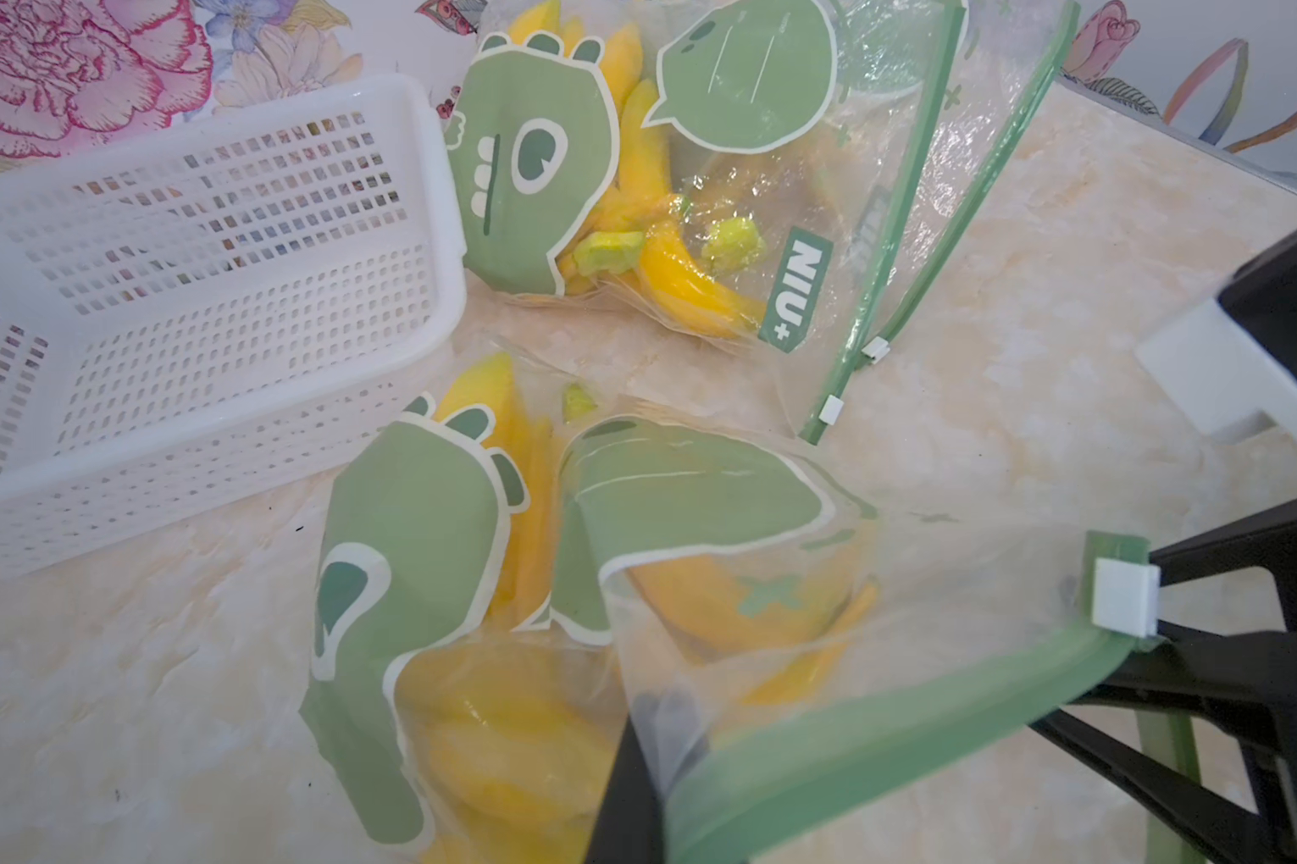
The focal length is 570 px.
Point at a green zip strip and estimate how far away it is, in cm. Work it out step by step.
Location: (935, 85)
Edges: (815, 443), (963, 3)
Span in pixels = √((963 − 815)² + (443 − 3)²) = 464 px
Actual span ≈ 26.4 cm
Depth = focal length × actual span / span in pixels = 570 × 26.4 / 464 = 32.4 cm
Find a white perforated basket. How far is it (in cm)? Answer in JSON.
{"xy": [150, 318], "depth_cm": 43.5}
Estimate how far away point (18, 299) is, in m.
0.399
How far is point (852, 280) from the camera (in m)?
0.317
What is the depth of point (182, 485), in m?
0.301
